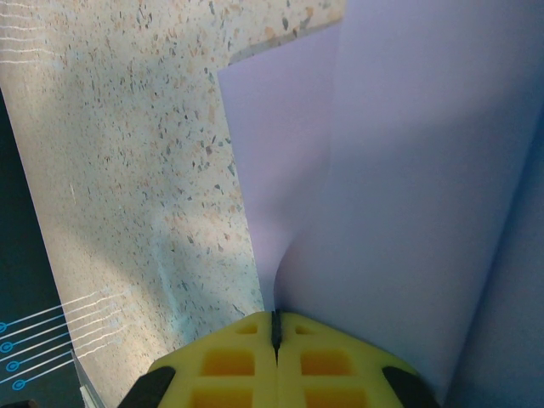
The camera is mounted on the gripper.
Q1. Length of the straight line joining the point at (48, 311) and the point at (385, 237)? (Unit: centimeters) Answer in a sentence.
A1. Measured point to point, the point at (48, 311) and the point at (385, 237) are 70.8cm apart.

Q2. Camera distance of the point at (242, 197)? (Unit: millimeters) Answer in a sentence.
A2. The estimated depth of the point at (242, 197) from the camera is 96mm.

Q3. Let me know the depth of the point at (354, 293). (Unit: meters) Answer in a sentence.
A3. The camera sees the point at (354, 293) at a depth of 0.073m.

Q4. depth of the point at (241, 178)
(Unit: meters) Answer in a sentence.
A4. Looking through the camera, the point at (241, 178) is about 0.094m away.

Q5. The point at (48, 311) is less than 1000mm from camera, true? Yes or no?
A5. Yes.

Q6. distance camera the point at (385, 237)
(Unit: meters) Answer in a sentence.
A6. The point at (385, 237) lies at roughly 0.064m from the camera.

